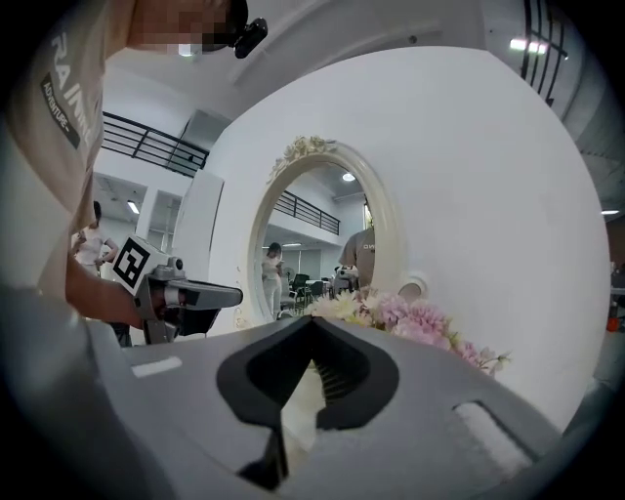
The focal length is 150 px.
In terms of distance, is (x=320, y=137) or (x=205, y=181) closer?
(x=320, y=137)

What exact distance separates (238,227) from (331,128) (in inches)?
23.66

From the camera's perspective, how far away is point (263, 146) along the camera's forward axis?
0.686 meters

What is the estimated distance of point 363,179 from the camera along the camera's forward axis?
0.924 ft

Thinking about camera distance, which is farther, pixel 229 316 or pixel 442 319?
pixel 229 316

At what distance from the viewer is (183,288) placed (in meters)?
0.153

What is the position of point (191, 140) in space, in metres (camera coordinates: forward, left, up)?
(2.566, 3.027, 2.667)

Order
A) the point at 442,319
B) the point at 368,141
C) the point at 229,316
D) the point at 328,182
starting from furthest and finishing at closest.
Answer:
the point at 229,316, the point at 328,182, the point at 368,141, the point at 442,319

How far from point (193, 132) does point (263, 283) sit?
4524mm

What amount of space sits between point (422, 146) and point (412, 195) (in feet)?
0.405

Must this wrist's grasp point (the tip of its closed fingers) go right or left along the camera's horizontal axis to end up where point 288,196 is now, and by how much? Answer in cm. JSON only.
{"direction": "left", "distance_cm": 8.3}

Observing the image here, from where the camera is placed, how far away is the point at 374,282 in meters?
0.242

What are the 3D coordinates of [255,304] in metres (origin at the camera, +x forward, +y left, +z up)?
(0.488, 0.207, -0.204)

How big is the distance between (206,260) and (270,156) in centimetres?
94.6

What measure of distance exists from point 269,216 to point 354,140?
15.65 inches

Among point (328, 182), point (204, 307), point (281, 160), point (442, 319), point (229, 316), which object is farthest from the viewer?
point (229, 316)

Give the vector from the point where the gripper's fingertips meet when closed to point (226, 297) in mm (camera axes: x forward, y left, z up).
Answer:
(76, 114, -17)

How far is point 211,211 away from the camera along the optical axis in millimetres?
1063

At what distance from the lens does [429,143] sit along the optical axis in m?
0.226

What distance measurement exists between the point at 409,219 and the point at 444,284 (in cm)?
12.6

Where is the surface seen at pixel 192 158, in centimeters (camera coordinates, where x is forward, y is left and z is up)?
(270.8, 296.2, 217.5)

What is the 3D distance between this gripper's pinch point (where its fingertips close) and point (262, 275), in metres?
0.472

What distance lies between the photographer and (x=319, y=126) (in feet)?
1.378

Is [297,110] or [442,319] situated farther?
[297,110]

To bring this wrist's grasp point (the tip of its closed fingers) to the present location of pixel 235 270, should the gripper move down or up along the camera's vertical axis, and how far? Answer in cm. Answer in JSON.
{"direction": "down", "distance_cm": 6.0}

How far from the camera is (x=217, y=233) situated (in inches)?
38.51

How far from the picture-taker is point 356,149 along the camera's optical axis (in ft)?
1.032
